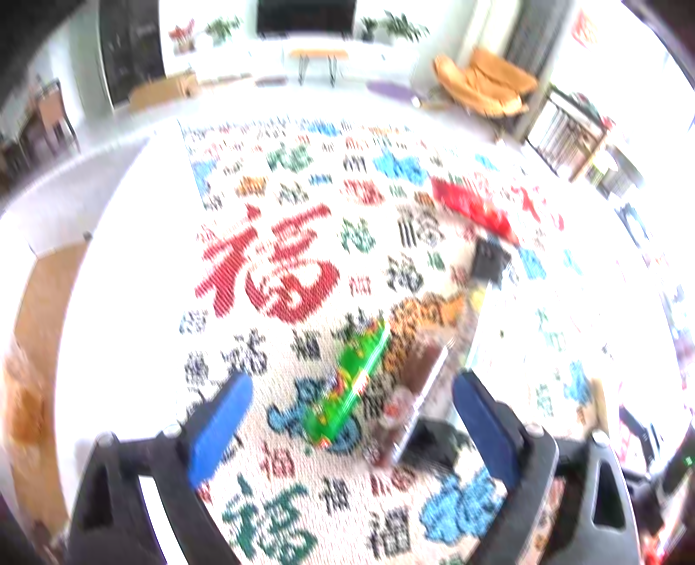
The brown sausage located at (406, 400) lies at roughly 16 cm from the camera.
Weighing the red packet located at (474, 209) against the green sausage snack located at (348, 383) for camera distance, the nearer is the green sausage snack.
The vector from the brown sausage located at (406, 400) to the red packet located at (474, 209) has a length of 20 cm.
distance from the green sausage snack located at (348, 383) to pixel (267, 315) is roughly 8 cm
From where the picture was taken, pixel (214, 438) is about 7 cm away.
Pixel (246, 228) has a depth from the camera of 22 cm.
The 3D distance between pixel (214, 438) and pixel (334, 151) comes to 32 cm.
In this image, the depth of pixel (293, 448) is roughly 15 cm.
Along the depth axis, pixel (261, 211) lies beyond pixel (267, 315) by 5 cm.
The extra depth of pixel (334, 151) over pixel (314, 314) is 10 cm.
